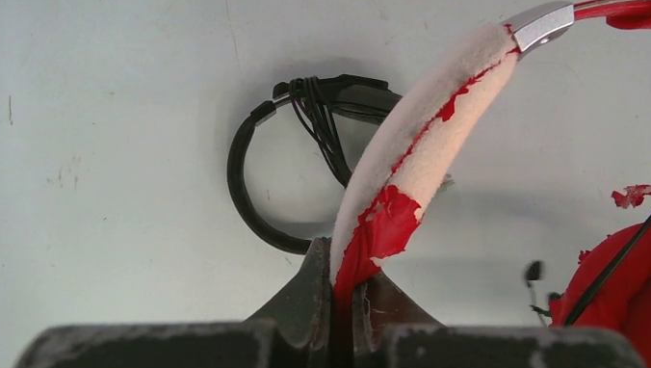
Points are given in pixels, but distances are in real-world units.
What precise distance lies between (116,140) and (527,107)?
45.8 centimetres

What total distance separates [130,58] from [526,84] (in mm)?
441

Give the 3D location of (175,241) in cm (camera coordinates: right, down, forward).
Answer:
(-14.5, 5.6, 40.8)

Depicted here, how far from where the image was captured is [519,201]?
0.49m

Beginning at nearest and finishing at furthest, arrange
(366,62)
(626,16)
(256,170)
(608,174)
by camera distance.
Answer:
(626,16) → (256,170) → (366,62) → (608,174)

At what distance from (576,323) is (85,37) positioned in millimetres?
452

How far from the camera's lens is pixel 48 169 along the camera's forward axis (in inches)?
15.39

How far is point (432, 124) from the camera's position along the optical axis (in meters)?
0.09

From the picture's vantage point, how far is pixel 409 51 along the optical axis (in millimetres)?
468

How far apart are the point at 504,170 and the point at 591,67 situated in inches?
7.48

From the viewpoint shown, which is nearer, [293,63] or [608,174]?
[293,63]

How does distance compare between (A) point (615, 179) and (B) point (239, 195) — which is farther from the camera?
(A) point (615, 179)

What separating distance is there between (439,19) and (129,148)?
0.36 m

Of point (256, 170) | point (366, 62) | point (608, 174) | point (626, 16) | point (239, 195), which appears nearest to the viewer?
point (626, 16)

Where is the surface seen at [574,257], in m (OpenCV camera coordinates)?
(0.313, 0.093, 0.497)

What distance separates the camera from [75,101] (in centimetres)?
39.9

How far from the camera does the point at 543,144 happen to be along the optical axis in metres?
0.50

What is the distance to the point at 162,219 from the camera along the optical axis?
407mm

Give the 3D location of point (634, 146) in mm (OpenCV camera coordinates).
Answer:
(411, -50, 526)

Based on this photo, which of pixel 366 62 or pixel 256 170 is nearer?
pixel 256 170

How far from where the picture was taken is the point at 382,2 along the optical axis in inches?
18.33

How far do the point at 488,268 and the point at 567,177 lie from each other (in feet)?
0.52

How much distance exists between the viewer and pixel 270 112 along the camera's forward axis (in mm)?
399
